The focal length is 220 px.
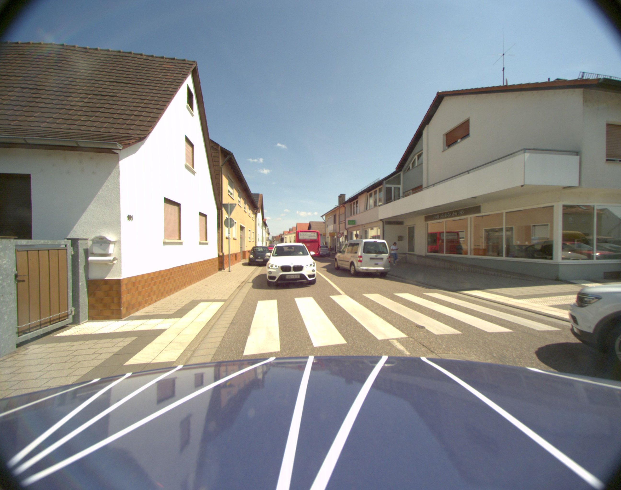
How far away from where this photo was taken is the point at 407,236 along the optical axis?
60.8 feet

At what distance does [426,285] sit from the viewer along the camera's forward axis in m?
8.83

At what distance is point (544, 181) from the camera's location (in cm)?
742

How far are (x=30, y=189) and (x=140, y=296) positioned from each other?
2.74 metres

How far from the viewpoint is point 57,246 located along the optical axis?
4.17 m

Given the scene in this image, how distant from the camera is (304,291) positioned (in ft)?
25.2

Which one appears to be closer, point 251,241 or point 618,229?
point 618,229

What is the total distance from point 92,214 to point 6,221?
59.9 inches

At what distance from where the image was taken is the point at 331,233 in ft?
107

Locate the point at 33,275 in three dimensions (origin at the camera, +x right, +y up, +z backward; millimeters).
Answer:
(-4385, -440, -3442)

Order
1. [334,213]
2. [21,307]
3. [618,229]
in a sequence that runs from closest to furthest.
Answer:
[21,307]
[618,229]
[334,213]

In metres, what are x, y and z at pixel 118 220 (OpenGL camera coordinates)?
(-3.90, 0.55, -4.41)

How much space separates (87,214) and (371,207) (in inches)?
799

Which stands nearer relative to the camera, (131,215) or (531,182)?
(131,215)

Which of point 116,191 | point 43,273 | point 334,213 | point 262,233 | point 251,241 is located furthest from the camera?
point 262,233

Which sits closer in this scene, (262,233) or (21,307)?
(21,307)

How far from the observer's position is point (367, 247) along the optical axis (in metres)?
9.53

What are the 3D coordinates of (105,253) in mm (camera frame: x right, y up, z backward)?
(-4000, -108, -4234)

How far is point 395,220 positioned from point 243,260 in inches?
582

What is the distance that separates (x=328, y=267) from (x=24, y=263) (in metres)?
13.2

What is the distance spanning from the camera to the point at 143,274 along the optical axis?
519cm

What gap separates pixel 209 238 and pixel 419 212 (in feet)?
39.9

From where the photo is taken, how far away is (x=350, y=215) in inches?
1065
